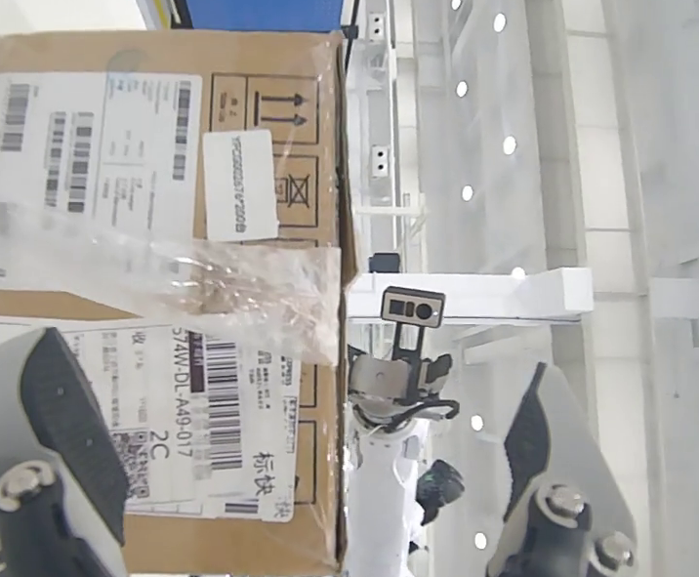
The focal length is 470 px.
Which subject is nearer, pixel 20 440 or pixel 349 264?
pixel 20 440

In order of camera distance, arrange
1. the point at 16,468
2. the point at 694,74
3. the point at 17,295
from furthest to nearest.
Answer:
the point at 694,74 → the point at 17,295 → the point at 16,468

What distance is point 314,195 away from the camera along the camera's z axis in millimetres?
209

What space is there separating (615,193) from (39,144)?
6.19m

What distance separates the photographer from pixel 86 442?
3.54 inches

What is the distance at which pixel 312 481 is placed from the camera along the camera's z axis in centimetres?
18.4

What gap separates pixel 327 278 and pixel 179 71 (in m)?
0.12

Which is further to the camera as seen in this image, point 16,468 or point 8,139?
point 8,139

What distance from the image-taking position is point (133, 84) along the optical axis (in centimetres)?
20.8

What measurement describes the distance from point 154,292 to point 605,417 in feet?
19.31

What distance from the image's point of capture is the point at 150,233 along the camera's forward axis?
0.638ft

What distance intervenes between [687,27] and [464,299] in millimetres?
3507

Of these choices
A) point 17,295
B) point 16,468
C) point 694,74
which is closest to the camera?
point 16,468

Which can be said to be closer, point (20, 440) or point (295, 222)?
point (20, 440)

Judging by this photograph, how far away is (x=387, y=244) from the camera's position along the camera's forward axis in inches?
282.69

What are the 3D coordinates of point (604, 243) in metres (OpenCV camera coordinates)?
(2.770, -0.476, 5.415)

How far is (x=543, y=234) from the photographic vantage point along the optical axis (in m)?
5.82

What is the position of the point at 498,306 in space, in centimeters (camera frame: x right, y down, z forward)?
(184.1, 23.1, 602.3)

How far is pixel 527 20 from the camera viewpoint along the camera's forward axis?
19.989 ft

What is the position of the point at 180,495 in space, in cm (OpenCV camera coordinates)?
(-6.8, 8.3, 17.4)

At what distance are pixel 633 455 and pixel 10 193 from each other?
6.18 m

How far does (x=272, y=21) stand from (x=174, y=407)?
322.0 cm

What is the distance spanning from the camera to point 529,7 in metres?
6.11
